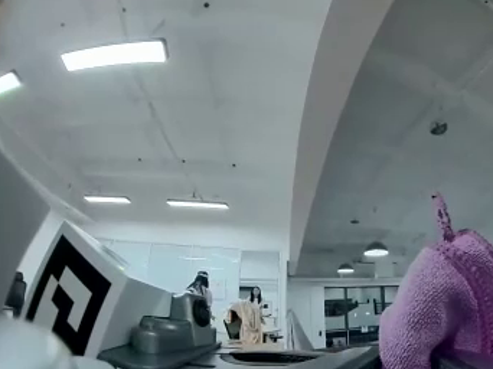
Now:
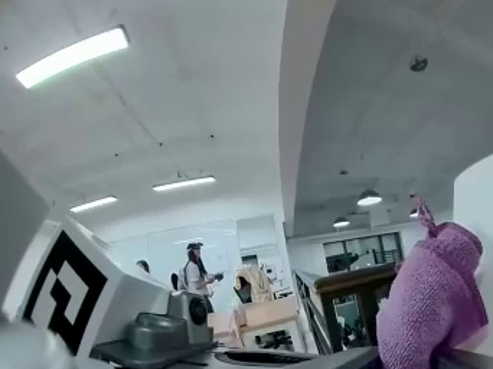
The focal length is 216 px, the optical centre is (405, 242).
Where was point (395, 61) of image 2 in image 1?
[416, 122]
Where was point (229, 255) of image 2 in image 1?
[228, 284]
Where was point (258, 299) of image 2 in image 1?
[246, 337]
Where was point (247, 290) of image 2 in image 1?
[237, 325]
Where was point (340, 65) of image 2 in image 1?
[365, 120]
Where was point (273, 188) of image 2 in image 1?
[282, 224]
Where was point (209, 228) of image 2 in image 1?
[214, 253]
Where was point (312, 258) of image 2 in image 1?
[310, 300]
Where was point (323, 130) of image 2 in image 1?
[340, 178]
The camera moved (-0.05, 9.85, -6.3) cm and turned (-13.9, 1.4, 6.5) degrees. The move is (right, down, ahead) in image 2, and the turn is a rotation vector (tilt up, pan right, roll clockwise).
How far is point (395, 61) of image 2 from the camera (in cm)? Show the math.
Match in image 1: (416, 122)
Lens distortion: too large to triangulate
Depth by eye ≈ 255.5 cm
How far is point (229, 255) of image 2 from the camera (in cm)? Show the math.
Match in image 1: (228, 284)
Lens distortion: too large to triangulate
Depth by eye ≈ 420.4 cm
